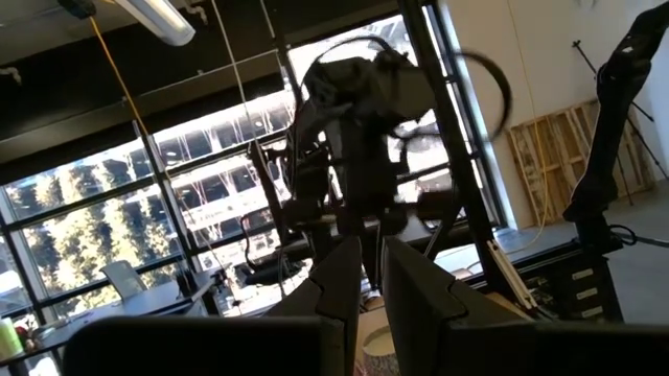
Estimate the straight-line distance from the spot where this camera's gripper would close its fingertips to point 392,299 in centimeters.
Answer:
2.4

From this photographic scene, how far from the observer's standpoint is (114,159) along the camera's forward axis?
10.959 feet

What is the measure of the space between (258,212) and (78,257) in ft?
6.250

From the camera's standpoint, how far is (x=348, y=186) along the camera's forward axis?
0.387m

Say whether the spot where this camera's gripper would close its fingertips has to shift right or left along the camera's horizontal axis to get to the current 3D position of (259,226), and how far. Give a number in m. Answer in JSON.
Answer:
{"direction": "left", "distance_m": 0.801}

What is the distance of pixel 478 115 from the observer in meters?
3.420

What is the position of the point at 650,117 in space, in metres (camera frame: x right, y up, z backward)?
(3.092, 0.733, -3.307)

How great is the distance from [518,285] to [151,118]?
11.694 feet

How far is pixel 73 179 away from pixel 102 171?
0.996 feet

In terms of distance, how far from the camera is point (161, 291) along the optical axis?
2471 millimetres

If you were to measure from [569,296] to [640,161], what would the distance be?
385.0cm

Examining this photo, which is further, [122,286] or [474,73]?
[474,73]

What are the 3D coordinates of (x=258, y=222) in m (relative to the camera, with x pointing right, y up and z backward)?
(-0.802, -0.319, -3.441)

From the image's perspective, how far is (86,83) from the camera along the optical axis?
307.2 centimetres

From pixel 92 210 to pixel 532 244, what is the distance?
4334 mm

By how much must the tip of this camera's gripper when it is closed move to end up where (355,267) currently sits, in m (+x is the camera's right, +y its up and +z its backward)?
(-0.006, 0.001, 0.029)

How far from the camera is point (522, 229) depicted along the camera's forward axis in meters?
3.550

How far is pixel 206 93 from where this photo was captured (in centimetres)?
321.1

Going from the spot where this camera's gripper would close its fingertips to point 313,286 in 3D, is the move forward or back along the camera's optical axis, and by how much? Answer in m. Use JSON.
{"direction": "back", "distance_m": 0.039}

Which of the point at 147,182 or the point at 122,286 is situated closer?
the point at 122,286

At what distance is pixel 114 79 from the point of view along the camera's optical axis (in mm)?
3083

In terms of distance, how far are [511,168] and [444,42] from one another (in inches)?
58.15

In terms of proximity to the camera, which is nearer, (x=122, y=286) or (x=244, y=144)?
(x=122, y=286)

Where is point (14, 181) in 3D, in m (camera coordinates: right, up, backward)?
(-3.192, 0.103, -3.304)

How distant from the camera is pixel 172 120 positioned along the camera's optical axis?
10.918ft
